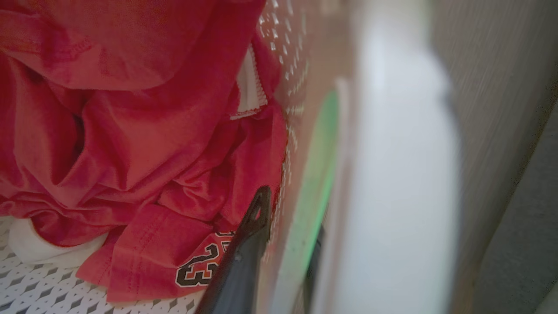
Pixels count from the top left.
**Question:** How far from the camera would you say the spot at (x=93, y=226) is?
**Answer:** That's 13.8 centimetres.

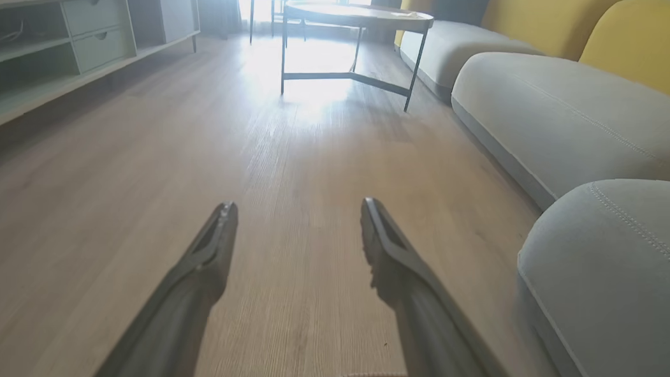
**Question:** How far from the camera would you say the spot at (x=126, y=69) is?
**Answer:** That's 182.8 centimetres.

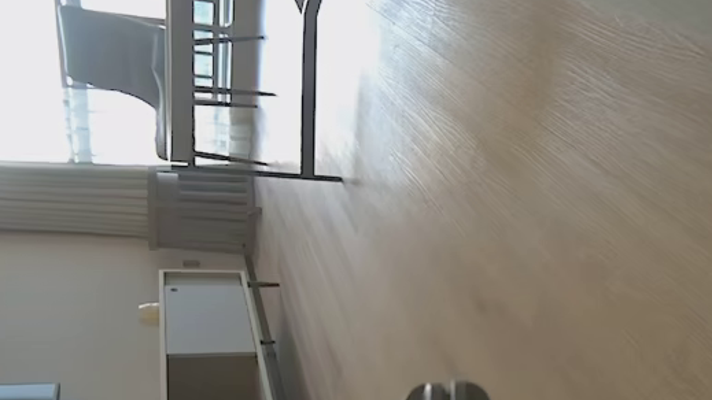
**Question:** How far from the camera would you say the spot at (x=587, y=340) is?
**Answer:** That's 77.2 centimetres.

